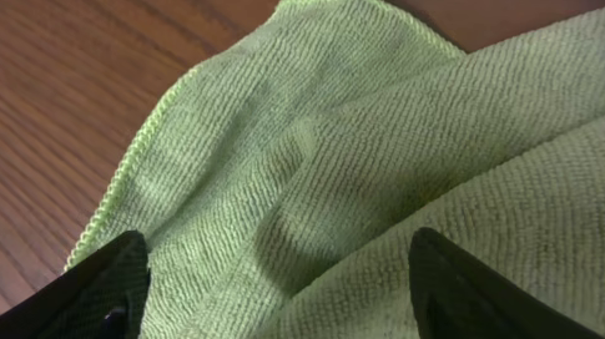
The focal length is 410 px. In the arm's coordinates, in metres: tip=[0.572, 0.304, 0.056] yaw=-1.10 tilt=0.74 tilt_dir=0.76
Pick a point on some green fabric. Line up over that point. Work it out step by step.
Green fabric: pixel (344, 135)
Spot straight below the gripper: (296, 254)
Gap right in the image: about 0.015 m
Gap up in the image: about 0.036 m
Image right, in the arm's axes = (cos(yaw), sin(yaw)) = (cos(-1.10), sin(-1.10)) = (0.454, -0.891)
Image up, in the arm's axes = (-sin(yaw), cos(yaw)) = (0.891, 0.454)
Move = gap right * image right + gap up * image up = 0.015 * (0.454, -0.891) + 0.036 * (0.891, 0.454) = (0.039, 0.003) m
Goal = tip + move = (0.572, 0.304) + (0.039, 0.003) = (0.611, 0.307) m
Distance to move = sqrt(0.039^2 + 0.003^2) = 0.039 m
Lined up already (within 0.02 m)? 0.039 >= 0.02, so no
